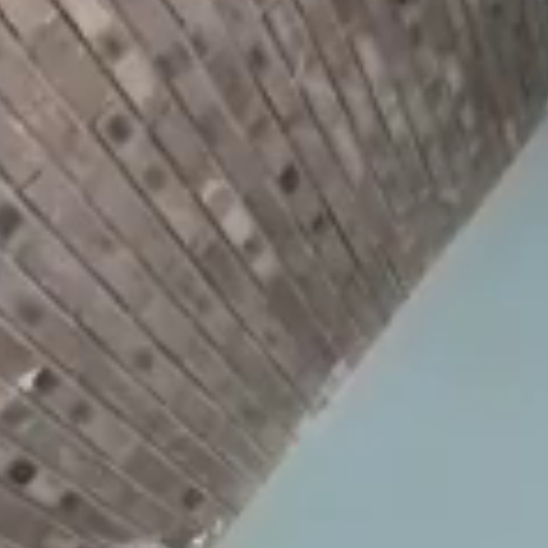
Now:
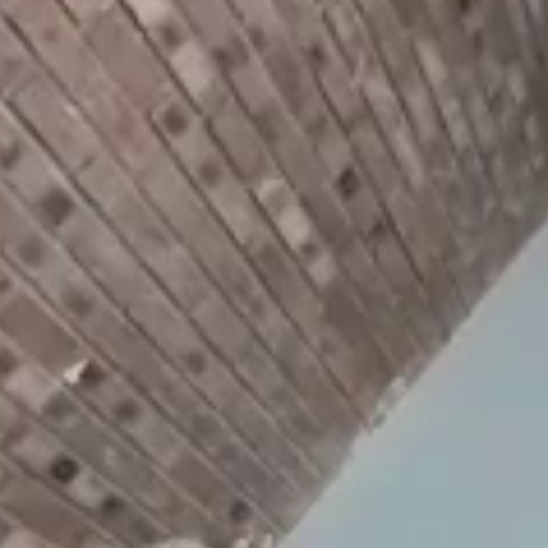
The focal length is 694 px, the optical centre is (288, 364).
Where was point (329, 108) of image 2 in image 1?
[269, 107]
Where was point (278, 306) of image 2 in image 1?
[223, 301]
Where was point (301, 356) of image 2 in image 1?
[246, 348]
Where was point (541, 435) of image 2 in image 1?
[477, 416]
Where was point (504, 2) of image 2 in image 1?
out of view
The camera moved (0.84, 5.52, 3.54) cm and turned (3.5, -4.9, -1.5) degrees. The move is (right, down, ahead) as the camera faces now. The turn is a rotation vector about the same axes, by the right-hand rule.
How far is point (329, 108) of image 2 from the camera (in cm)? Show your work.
In image 1: (269, 107)
Lens distortion: too large to triangulate
Estimated depth ≈ 96.2 cm
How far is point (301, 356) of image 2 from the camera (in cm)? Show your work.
In image 1: (246, 348)
Lens distortion: small
With the camera's turn undone = (246, 348) rotated by (-3.5, 4.9, 1.5) degrees = (305, 390)
Disparity in y = 390 - 356 = 34 px
Pixels from centre = 390 - 364 = 26 px
Depth = (focal length × move down - pixels from centre × move ahead) / disparity = (694 × 5.52 - 26 × 3.54) / 34 = (3830.88 - 92.04) / 34 = 3738.84 / 34 = 110.0 cm
